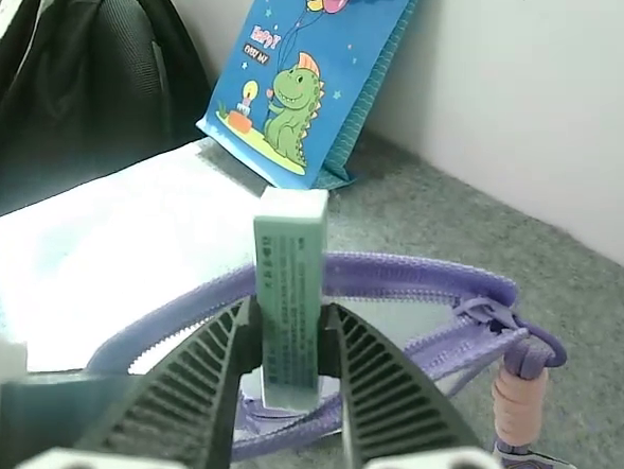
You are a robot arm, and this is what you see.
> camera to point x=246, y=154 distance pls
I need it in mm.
Approximately 507 mm
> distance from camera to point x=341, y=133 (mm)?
Approximately 452 mm
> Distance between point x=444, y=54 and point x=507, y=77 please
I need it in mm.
Approximately 69 mm
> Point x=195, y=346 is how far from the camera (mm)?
Approximately 105 mm
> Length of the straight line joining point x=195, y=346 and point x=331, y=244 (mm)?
Approximately 324 mm
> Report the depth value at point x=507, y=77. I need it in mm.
Approximately 413 mm
